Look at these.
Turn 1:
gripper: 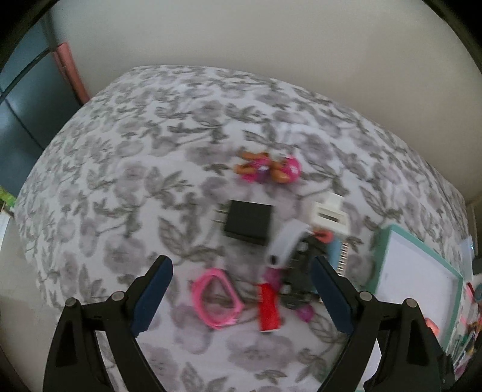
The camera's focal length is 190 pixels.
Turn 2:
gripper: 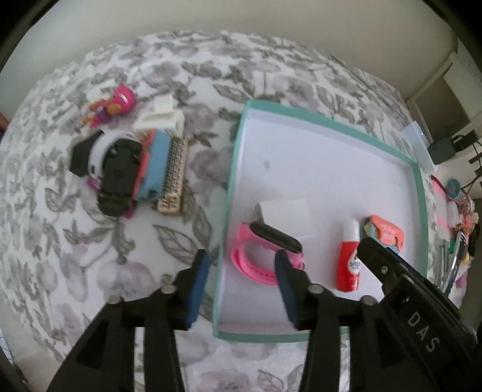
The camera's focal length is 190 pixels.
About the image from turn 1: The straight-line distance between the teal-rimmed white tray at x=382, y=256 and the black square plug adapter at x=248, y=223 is 17.8 cm.
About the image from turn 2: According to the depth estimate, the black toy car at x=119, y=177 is 14.4 cm from the camera.
